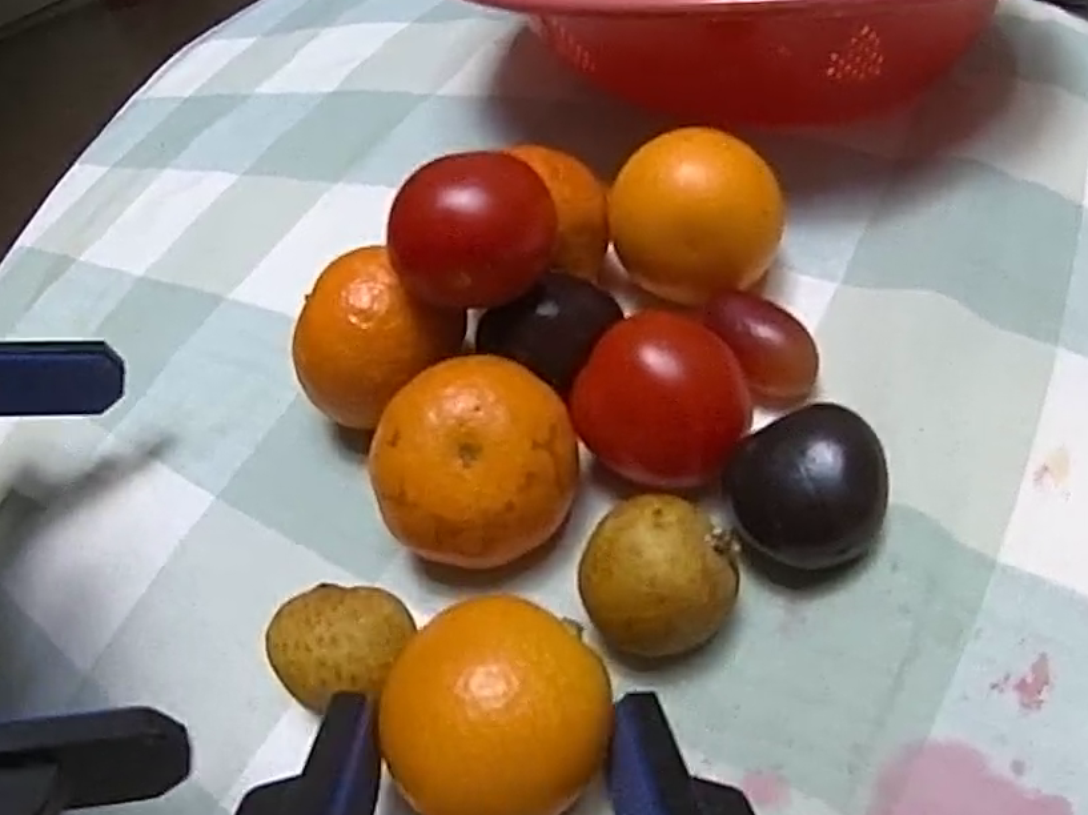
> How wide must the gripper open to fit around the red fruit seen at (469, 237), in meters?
0.031 m
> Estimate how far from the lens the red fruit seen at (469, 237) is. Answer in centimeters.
13.6 cm
